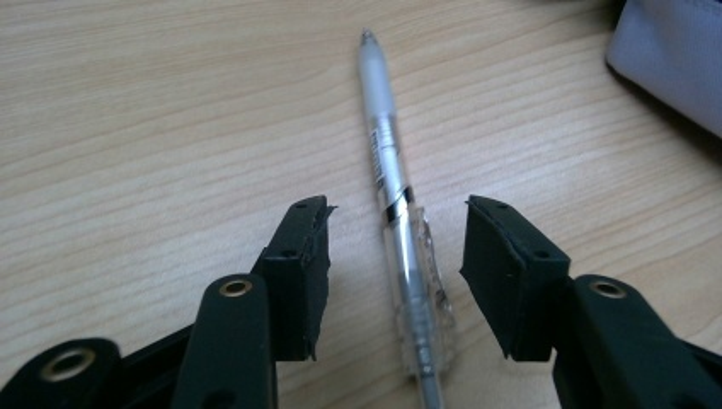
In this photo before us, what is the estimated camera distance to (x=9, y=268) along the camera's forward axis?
4.52 inches

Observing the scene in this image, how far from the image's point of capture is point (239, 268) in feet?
0.38

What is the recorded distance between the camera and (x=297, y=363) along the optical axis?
0.10 m

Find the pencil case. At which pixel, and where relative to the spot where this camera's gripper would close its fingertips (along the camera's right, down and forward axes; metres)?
(673,58), offset (0.108, -0.062, 0.024)

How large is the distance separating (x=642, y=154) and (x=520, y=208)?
0.06 meters

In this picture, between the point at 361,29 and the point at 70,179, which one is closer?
the point at 70,179

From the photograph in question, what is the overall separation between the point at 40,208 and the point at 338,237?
102 mm

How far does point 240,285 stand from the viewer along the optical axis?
0.225ft

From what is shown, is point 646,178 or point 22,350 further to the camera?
point 646,178

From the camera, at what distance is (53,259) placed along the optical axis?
117 millimetres

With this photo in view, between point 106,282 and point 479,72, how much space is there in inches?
6.36

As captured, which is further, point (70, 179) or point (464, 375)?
point (70, 179)

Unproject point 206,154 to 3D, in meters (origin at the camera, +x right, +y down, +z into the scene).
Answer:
(-0.057, -0.019, 0.137)

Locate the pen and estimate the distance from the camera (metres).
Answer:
[401, 222], 0.105 metres

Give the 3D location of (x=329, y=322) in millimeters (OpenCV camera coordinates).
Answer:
(-9, 35, 110)

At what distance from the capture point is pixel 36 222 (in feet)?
0.40

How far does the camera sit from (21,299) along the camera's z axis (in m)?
0.11

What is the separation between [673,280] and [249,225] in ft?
0.46

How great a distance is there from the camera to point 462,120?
0.15 m
